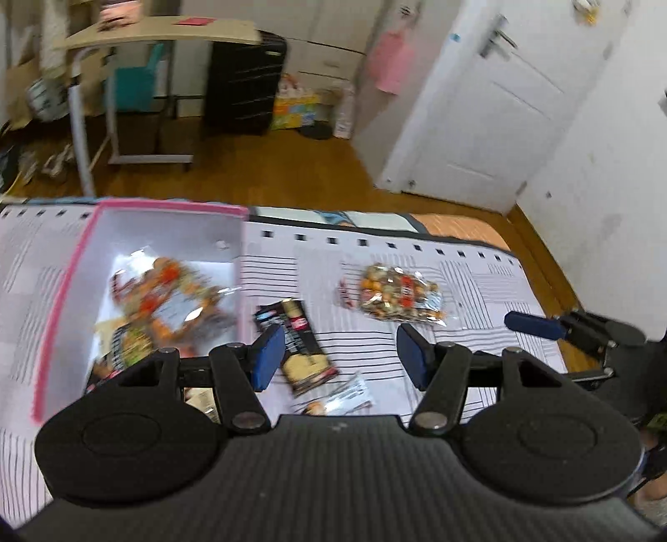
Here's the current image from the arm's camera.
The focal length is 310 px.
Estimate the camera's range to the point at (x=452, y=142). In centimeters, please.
~134.8cm
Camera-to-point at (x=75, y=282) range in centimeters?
~25.1cm
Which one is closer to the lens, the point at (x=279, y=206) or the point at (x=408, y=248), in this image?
the point at (x=408, y=248)
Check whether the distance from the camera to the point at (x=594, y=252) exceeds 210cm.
nope
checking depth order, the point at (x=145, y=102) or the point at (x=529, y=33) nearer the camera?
the point at (x=529, y=33)
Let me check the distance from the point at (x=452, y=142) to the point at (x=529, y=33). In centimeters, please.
~69.1cm
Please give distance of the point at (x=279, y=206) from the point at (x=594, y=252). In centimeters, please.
~161.1cm
